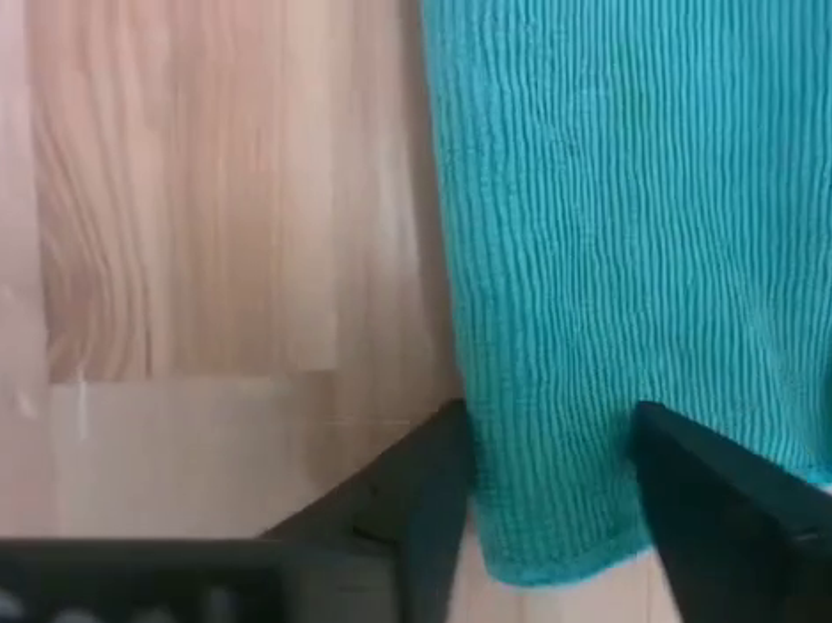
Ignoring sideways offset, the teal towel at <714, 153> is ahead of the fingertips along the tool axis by 2.9 cm.
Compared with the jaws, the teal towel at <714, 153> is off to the right.
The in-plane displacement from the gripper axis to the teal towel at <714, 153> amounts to 3.5 cm right and 4.7 cm up.
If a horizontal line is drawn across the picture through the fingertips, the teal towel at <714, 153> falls above it.
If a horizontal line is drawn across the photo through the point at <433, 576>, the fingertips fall above it.
